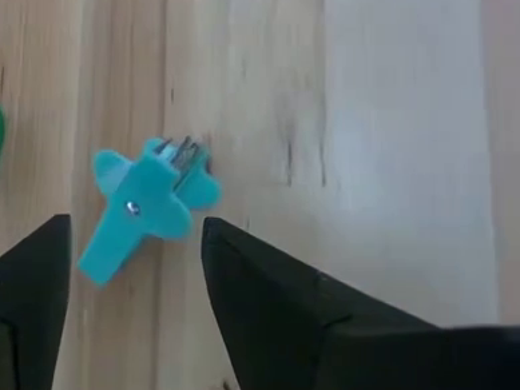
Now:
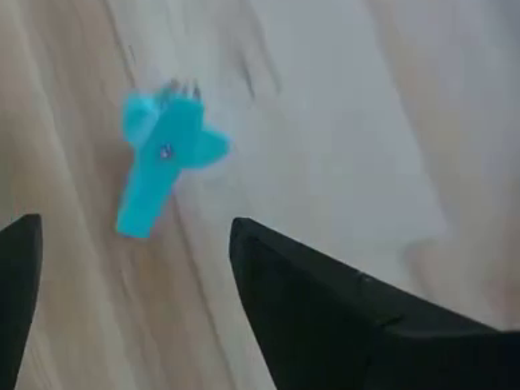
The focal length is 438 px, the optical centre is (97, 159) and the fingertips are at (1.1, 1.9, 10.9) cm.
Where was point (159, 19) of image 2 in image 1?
[214, 70]
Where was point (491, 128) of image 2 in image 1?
out of view
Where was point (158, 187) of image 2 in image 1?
[124, 241]
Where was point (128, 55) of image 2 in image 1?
[168, 97]
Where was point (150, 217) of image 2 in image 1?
[114, 264]
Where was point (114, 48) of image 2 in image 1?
[156, 86]
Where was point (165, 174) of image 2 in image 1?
[133, 229]
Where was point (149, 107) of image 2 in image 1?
[121, 156]
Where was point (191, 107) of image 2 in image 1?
[162, 170]
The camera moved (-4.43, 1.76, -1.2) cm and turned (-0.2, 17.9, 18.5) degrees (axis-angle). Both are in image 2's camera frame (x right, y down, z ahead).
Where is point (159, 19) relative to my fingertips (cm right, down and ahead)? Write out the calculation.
Match in image 1: (214, 70)
Lens distortion: small
Corrected for the turn = (214, 70) rotated by (0.2, -17.9, -18.5) degrees = (43, 60)
Shift in x = 43 - 159 = -116 px
Pixels from centre = 43 - 97 = -54 px
Depth = (focal length * move right - pixels from centre * move ahead) / shift = (438 * (-4.43) - (-54) * (-1.2)) / (-116) = (-1940.34 - 64.8) / (-116) = -2005.14 / (-116) = 17.3 cm
Right of the camera = (x - centre x) * depth / focal length = (159 - 97) * 17.3 / 438 = 2.4 cm
Down from the camera = (y - centre y) * depth / focal length = (19 - 159) * 17.3 / 438 = -5.5 cm
Offset = (right, down, depth) - fingertips = (2.4, -5.5, 17.3) - (1.1, 1.9, 10.9) = (1.3, -7.4, 6.4) cm
Would closing now pinch that exact spot? no
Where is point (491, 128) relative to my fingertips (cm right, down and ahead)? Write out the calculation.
Match in image 1: out of view, so can't triangulate
Depth by eye ~ 16.7 cm
Right of the camera ~ 15.2 cm
Down from the camera ~ -1.2 cm
Offset = (right, down, depth) - fingertips = (15.2, -1.2, 16.7) - (1.1, 1.9, 10.9) = (14.1, -3.1, 5.8) cm
Would closing now pinch that exact spot? no
